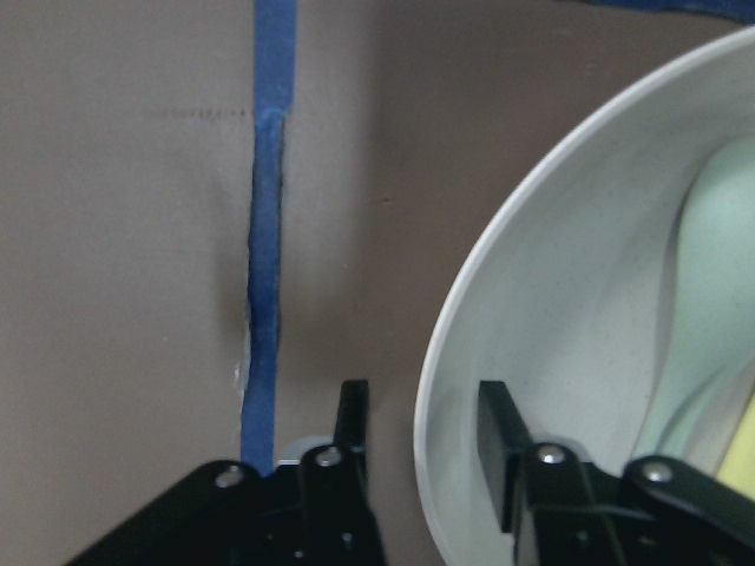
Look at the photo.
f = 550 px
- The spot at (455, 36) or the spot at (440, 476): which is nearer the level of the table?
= spot at (455, 36)
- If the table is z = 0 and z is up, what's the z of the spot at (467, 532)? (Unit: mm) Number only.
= 22
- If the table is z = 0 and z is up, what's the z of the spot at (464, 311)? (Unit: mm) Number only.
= 16
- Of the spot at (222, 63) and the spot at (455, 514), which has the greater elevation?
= spot at (455, 514)
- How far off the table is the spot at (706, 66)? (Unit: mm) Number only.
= 27
